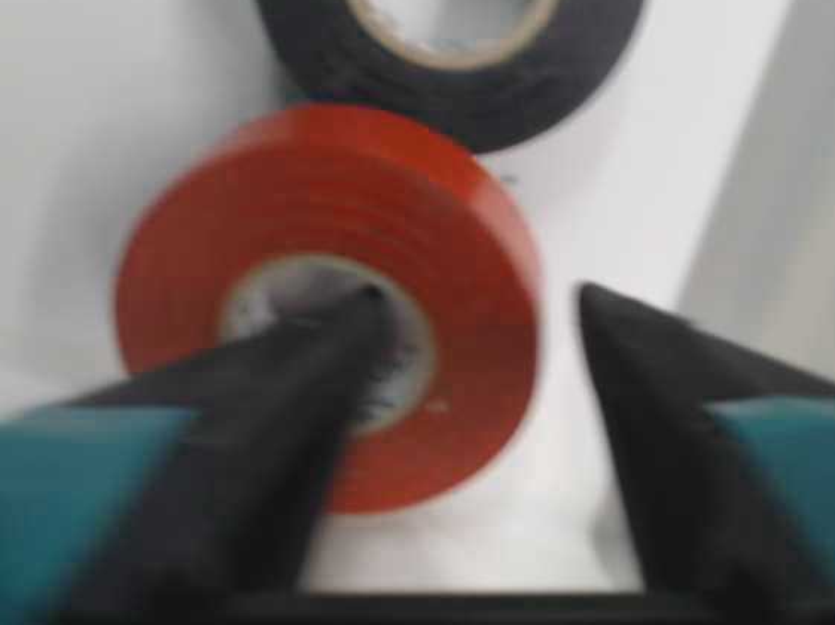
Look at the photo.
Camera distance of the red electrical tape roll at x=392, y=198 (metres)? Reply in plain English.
The z-distance from the camera to the red electrical tape roll at x=392, y=198 is 0.142 metres.
